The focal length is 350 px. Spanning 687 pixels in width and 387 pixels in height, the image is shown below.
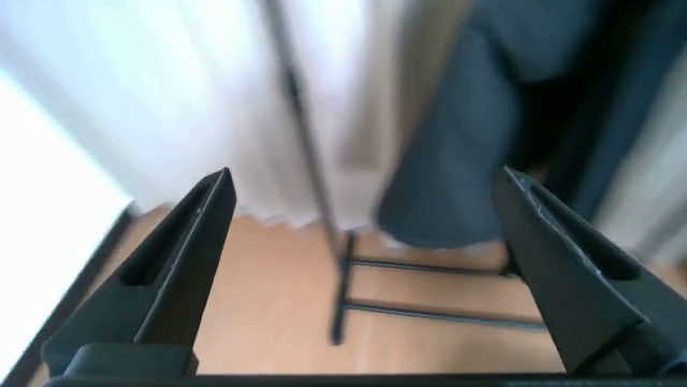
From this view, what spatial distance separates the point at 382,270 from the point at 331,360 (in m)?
0.374

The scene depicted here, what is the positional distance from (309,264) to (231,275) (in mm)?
295

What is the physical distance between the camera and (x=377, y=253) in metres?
1.335

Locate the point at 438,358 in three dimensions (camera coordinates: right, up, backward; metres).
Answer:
(0.293, -0.490, -1.030)

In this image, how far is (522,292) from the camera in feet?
3.739

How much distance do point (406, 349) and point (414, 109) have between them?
71.4 cm

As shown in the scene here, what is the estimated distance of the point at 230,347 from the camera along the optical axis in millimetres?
1114

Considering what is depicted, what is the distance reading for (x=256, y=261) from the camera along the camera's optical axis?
1303mm

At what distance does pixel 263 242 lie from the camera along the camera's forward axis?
1.351 meters

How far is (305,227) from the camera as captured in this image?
1.369 m

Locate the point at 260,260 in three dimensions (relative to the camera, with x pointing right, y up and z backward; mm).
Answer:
(-297, -250, -1300)

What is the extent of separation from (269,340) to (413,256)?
580 millimetres

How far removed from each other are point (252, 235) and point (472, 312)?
0.845 m

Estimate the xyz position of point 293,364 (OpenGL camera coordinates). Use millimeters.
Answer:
(-140, -518, -1049)

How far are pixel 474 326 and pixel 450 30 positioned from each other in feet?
2.816

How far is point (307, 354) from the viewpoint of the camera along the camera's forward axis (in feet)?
3.494

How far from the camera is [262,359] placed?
1073 millimetres

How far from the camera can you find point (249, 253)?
1.332 m
